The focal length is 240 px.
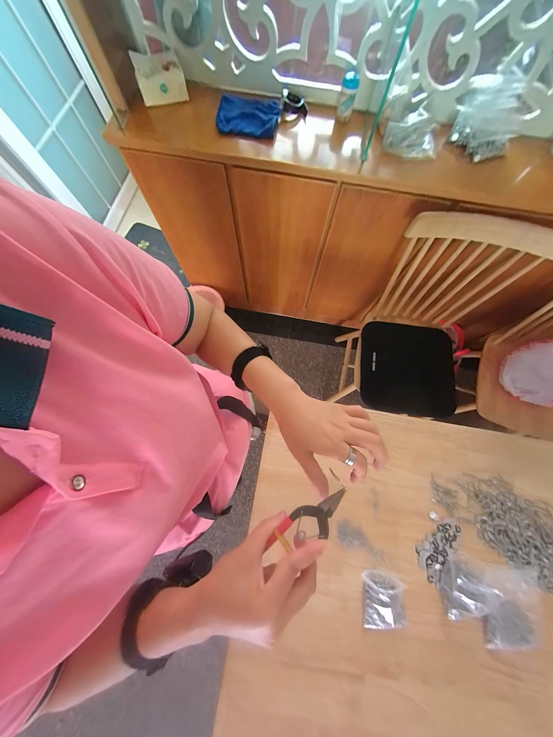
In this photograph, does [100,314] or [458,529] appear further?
[458,529]

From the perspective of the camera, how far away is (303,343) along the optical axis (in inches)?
57.74

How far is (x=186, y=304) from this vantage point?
29.3cm

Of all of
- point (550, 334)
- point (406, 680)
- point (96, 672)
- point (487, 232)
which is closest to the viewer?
point (96, 672)

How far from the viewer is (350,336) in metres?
1.35

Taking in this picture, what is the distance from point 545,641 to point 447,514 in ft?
1.00

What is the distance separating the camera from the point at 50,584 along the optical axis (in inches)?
6.90

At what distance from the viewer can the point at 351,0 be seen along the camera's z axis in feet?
1.96

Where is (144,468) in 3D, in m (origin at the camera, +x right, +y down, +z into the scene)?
(-0.129, 0.098, 0.231)

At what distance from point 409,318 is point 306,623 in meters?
1.07

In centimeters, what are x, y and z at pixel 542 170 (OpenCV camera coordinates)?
(78.2, -58.3, 69.4)

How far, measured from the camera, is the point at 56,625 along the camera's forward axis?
0.18 metres

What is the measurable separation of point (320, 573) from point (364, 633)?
0.459 ft

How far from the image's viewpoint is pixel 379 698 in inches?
18.61

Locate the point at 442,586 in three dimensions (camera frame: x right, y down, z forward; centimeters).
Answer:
(36.4, 47.8, 51.6)

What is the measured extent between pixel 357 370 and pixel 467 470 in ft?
2.35

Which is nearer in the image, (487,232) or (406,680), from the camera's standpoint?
(406,680)

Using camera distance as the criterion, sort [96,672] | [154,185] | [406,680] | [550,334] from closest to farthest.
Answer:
[96,672]
[406,680]
[154,185]
[550,334]

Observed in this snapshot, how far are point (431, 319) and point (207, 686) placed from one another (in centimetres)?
173.6

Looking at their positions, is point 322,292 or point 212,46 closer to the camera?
point 212,46

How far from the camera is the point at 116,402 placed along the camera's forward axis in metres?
0.20

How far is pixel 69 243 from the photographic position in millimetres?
161

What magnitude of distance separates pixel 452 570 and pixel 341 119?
128.1 centimetres
